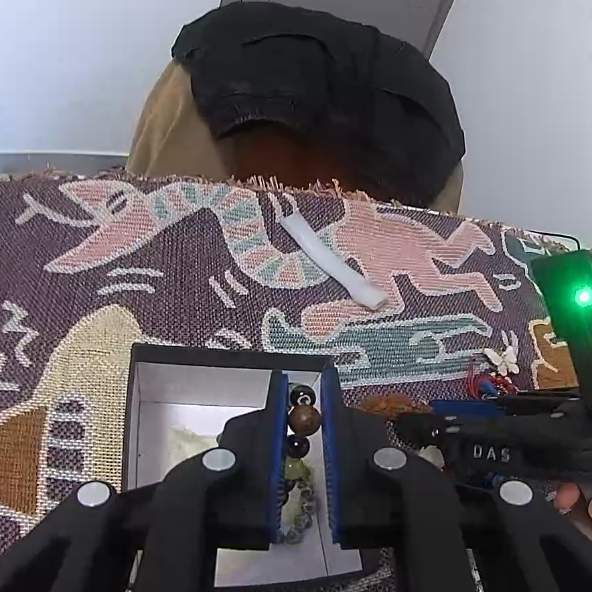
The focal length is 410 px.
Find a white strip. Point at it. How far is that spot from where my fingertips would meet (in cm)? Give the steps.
Where the fingertips would meet: pixel (304, 381), depth: about 13.1 cm
White strip: pixel (369, 294), depth: about 34.1 cm
Ahead = object depth - fingertip depth = 34.1 - 13.1 = 21.0 cm
Right of the fingertips: about 5.4 cm
Down from the fingertips: about -1.8 cm
Distance = sqrt(ahead^2 + right^2 + down^2) = sqrt(21.0^2 + 5.4^2 + (-1.8)^2) = 21.8 cm
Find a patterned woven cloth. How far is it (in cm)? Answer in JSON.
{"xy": [8, 397], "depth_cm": 19.2}
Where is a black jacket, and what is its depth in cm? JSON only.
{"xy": [354, 89], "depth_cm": 55.9}
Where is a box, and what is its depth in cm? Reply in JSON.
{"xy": [179, 388], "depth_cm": 21.6}
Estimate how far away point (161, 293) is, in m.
0.291
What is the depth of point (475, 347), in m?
0.345
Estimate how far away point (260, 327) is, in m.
0.295
